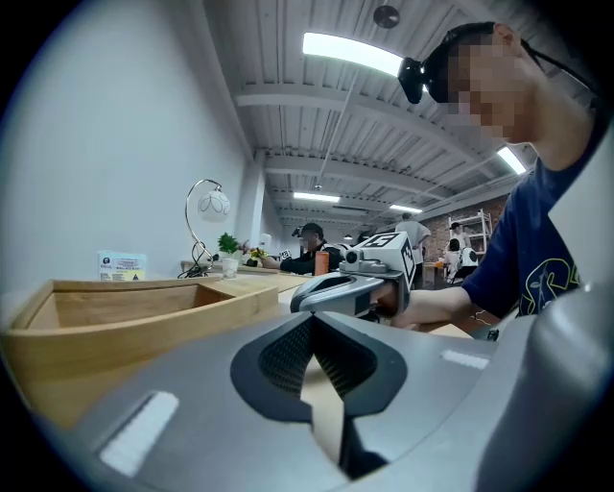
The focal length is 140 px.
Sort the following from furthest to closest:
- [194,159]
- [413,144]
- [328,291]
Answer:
[413,144] > [194,159] > [328,291]

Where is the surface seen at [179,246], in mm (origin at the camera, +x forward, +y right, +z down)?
(1083, -1194, 31)

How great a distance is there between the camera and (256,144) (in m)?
2.608

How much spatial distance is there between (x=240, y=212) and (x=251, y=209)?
0.741ft

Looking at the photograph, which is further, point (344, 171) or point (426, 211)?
point (426, 211)

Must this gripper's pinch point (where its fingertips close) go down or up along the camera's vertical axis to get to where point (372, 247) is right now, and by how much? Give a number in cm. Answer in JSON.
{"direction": "up", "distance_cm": 4.7}

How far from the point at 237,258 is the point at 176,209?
2.429 ft

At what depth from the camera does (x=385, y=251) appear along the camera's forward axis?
17.9 centimetres

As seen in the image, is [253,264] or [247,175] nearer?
[253,264]

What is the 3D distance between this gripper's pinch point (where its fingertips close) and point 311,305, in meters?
0.011

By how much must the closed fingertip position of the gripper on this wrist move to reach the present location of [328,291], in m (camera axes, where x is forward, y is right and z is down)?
(0.024, 0.011, -0.007)

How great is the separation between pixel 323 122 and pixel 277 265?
2503 mm

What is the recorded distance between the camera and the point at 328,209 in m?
4.968

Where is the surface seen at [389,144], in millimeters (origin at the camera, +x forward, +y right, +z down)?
(2343, 1613, -1965)

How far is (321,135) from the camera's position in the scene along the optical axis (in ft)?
7.904

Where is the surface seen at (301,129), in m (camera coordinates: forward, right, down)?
(2.260, -0.133, -2.091)

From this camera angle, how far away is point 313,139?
252.3 centimetres

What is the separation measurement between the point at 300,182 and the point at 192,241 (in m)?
3.483

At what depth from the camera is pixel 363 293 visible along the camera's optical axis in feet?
0.447

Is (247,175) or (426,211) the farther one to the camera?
(426,211)

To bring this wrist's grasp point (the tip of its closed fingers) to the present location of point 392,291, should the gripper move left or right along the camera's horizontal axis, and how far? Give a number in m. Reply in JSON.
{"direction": "right", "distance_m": 0.095}

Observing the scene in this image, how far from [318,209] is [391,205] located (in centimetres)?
265.5

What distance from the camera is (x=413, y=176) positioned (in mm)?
3207

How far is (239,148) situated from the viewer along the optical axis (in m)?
2.074

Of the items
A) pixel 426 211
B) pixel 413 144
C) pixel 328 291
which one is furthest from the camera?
pixel 426 211

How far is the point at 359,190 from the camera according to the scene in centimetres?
424.5

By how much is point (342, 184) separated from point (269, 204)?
2336 mm
